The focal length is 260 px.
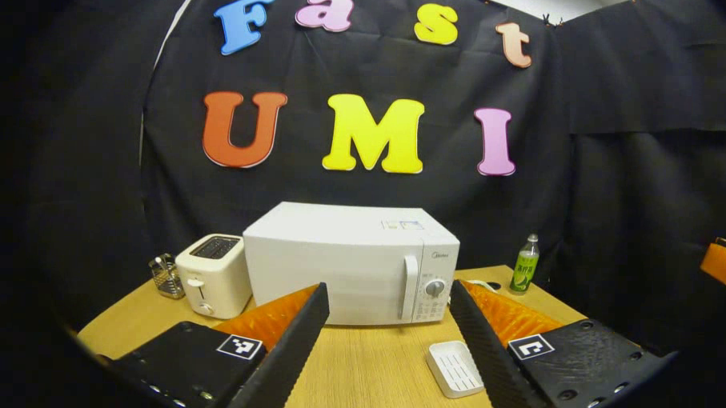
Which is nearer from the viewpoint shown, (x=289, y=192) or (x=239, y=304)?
(x=239, y=304)

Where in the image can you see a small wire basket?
(162, 276)

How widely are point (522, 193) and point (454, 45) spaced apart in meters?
0.719

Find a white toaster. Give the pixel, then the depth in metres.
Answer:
[213,274], 0.421 metres

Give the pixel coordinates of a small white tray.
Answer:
(453, 368)

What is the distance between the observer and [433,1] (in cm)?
70.8

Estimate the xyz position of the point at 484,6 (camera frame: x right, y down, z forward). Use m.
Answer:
(0.525, -1.006, 0.724)

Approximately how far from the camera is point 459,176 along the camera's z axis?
0.820m

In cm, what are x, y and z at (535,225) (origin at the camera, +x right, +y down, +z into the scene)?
(69.9, 12.0, 87.5)

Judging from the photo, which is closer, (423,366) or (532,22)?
(423,366)

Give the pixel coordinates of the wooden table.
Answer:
(365, 388)

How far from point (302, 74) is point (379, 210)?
57.9cm

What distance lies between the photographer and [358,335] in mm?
456

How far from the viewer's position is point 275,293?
449 millimetres

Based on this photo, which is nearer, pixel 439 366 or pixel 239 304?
pixel 439 366

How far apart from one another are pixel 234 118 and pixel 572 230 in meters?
1.405

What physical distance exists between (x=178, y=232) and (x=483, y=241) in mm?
1146

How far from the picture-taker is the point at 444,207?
0.831 m

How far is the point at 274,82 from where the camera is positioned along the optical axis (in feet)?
2.447

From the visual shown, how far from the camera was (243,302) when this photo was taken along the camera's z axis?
19.54 inches

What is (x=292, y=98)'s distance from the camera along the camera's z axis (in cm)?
76.6

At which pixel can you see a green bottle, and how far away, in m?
[522,267], 0.560 m
